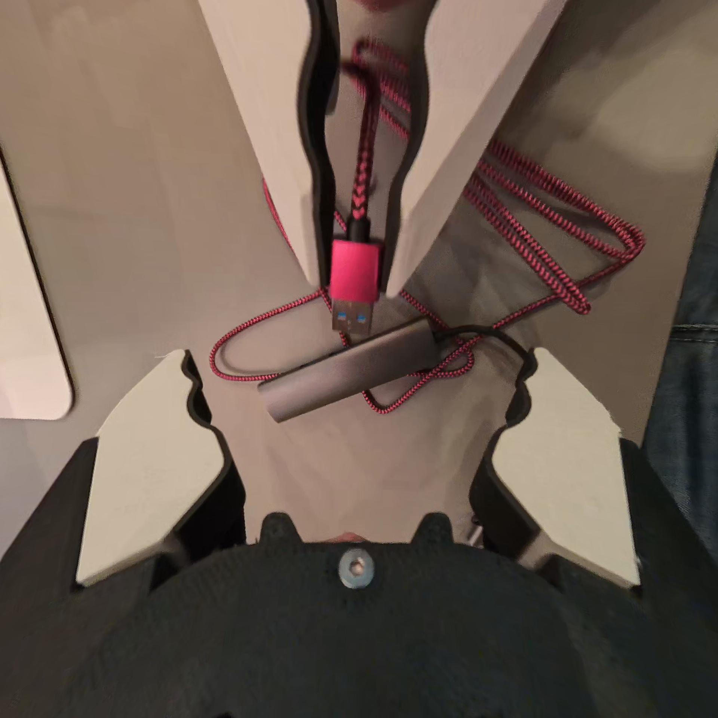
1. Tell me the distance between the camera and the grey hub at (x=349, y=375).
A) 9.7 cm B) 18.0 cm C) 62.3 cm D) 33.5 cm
B
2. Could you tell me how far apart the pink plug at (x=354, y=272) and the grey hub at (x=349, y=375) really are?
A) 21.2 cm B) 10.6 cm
B
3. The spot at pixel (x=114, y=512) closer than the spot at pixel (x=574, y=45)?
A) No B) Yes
B
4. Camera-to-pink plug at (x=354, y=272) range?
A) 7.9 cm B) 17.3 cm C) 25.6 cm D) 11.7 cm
A
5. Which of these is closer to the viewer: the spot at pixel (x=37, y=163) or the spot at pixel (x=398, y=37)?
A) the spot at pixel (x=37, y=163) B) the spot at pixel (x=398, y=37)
B
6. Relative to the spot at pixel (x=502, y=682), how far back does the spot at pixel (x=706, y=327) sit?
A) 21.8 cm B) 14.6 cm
B
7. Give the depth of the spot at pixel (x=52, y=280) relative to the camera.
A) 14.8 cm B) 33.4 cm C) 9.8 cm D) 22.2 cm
D
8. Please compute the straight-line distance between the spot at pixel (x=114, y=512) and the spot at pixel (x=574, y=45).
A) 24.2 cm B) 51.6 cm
A
